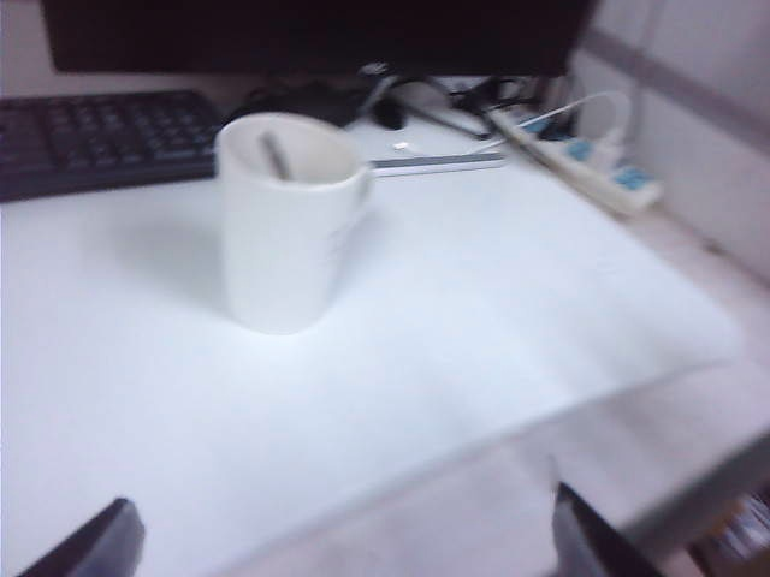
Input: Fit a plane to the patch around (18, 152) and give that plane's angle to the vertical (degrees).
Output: 89°.
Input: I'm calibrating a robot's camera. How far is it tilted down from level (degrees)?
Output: 40°.
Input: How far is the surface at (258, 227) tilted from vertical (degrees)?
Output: 5°.
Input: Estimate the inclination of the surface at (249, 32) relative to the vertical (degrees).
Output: 1°.
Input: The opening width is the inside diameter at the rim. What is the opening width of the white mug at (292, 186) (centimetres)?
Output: 8 cm.
